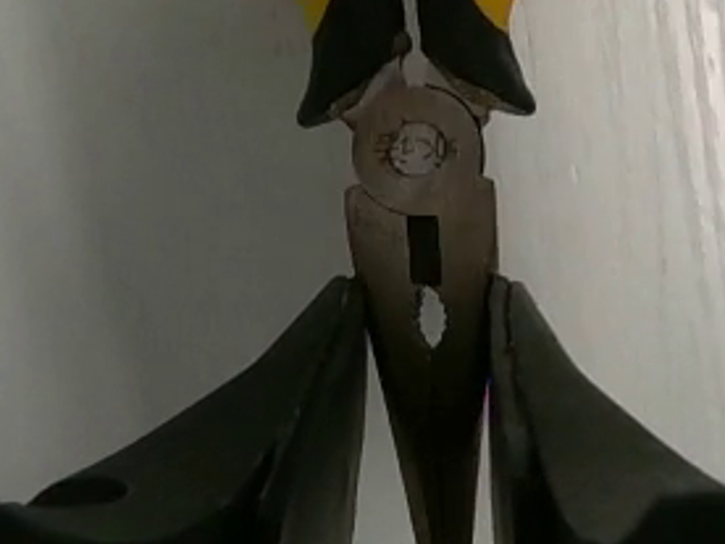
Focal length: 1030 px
Input: In this picture, how far from the camera is the surface at (69, 148)? I need it in millimeters. Return JSON.
Output: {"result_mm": 203}
Input: How far is the surface at (30, 88) from me, looking through this camera? I need it in millimeters. Return JSON.
Output: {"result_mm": 200}
Input: From where the camera stands, is the surface at (166, 437) or the surface at (151, 379) closer? Return JSON.
Output: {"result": "surface at (166, 437)"}
Input: Calculate the distance from the surface at (151, 379) to the surface at (69, 148). I need it in millimeters. Return JSON.
Output: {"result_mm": 49}
Input: how far apart the surface at (148, 282) and the surface at (161, 201)
I need it in millimeters. Return JSON.
Output: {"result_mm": 17}
